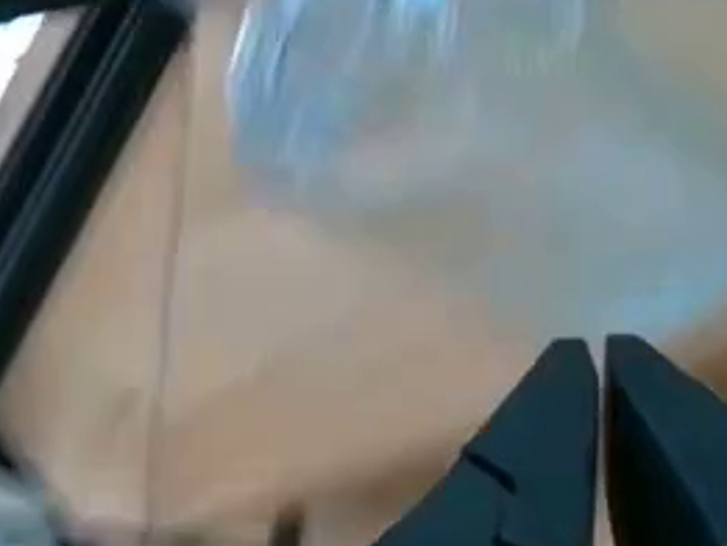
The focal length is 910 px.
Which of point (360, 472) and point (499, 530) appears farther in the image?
point (360, 472)

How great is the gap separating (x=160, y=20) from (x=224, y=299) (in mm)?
223

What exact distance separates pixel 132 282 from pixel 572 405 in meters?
0.328

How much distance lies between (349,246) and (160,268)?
0.532ft

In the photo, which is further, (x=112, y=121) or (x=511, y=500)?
(x=112, y=121)

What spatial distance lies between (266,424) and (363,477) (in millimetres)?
36

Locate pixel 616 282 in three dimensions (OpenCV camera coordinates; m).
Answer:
(0.050, 0.002, 0.173)

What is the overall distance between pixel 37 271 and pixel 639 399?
1.303 ft

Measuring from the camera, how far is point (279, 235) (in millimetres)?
259

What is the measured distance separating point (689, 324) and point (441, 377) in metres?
0.059

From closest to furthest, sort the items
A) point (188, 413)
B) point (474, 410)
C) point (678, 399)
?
1. point (678, 399)
2. point (474, 410)
3. point (188, 413)

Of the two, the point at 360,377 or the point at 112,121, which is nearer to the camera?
the point at 360,377

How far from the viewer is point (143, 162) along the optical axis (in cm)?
42.1

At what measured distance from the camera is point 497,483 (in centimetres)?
6.9

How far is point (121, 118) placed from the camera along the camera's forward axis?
1.444ft

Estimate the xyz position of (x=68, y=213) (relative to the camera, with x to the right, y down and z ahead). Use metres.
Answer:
(-0.133, -0.028, 0.442)

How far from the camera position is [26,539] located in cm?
37.0

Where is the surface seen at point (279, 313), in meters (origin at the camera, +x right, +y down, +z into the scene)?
(-0.021, 0.010, 0.246)

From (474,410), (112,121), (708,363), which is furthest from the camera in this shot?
(112,121)

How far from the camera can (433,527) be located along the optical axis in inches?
2.50

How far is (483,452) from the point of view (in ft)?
0.244

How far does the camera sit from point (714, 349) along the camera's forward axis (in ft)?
0.518

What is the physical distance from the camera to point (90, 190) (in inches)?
17.38
